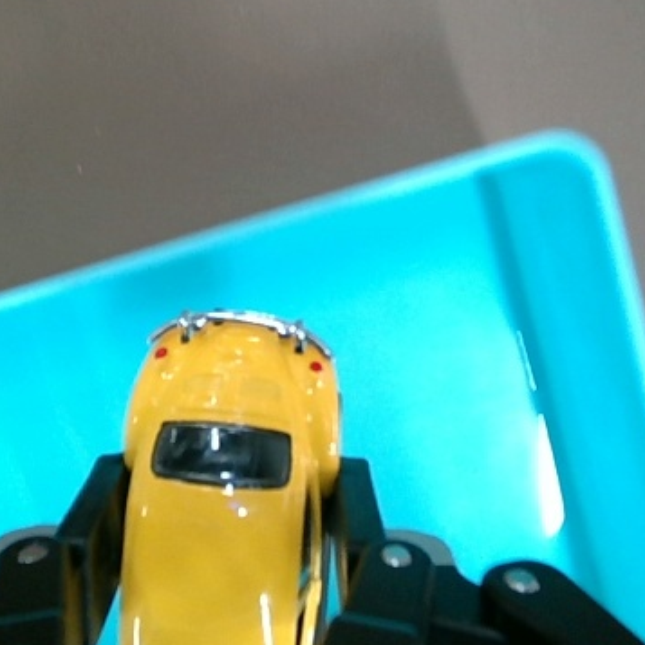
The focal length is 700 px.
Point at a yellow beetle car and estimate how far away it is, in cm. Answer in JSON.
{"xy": [232, 425], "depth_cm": 13.7}
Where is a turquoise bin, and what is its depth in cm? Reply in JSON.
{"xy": [468, 289], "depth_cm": 28.5}
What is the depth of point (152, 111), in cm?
28.8
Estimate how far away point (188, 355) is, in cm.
15.0
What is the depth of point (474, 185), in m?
0.278
